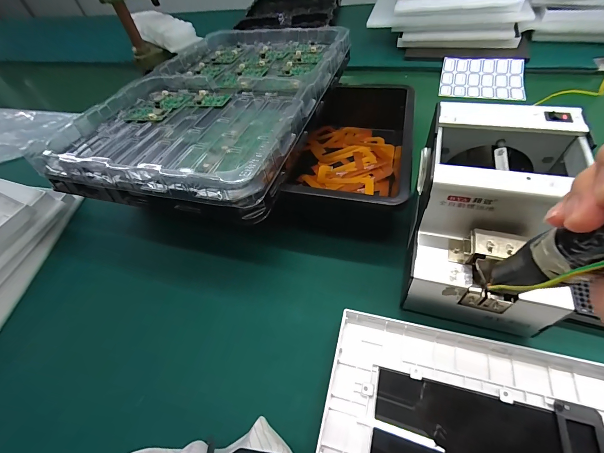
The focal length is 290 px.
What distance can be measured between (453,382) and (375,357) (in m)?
0.072

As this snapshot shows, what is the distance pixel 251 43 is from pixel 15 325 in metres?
0.663

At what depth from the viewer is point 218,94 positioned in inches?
18.63

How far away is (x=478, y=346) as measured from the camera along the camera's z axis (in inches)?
11.25

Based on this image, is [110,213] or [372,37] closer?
[110,213]

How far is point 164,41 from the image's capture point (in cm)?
81.0

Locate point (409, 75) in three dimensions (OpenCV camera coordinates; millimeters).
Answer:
(244, -344, 664)

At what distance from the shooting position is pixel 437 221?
11.24 inches

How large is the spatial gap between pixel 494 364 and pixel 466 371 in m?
0.029

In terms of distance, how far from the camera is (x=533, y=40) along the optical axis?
0.680 metres

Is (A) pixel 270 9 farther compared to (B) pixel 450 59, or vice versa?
(A) pixel 270 9

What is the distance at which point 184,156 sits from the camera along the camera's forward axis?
0.363 meters

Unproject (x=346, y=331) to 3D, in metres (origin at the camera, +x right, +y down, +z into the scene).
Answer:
(0.048, 0.112, 0.312)

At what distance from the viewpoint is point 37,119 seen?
0.815 m

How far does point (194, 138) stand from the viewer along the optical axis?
389 mm

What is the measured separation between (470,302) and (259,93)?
0.417 m

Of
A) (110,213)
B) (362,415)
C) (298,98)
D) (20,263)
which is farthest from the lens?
(110,213)

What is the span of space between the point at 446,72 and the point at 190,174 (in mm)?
626

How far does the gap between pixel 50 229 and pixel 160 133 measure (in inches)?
11.08

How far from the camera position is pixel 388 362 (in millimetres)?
289

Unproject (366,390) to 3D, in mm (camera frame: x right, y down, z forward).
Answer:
(61, 155, 275)

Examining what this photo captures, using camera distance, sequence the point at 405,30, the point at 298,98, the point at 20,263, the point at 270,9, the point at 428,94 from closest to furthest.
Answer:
1. the point at 298,98
2. the point at 20,263
3. the point at 428,94
4. the point at 405,30
5. the point at 270,9

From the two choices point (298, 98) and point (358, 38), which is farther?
point (358, 38)
